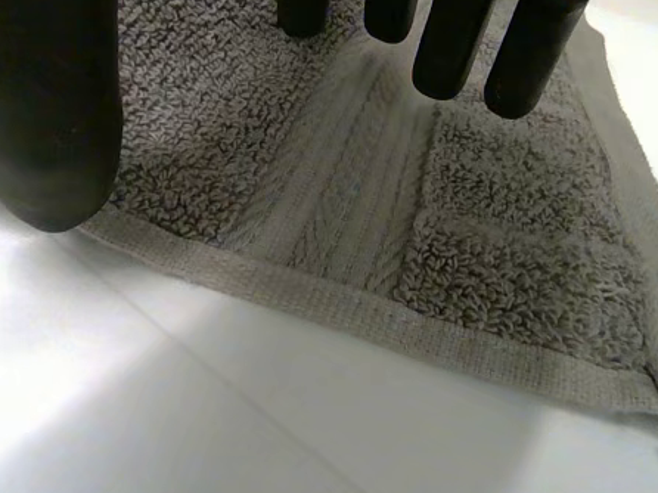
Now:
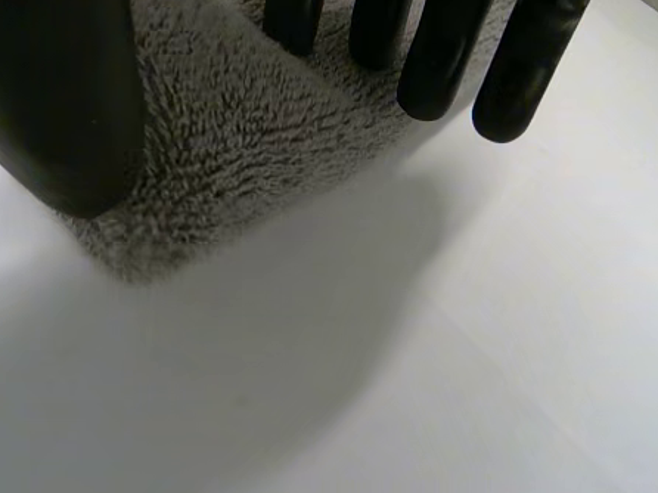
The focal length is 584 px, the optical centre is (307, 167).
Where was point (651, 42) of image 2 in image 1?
out of view
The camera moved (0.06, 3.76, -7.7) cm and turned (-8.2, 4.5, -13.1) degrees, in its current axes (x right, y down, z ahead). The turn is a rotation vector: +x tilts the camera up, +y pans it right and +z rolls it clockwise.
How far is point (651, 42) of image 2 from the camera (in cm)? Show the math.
Same point in image 1: out of view, so can't triangulate
Estimated depth ~ 47.3 cm
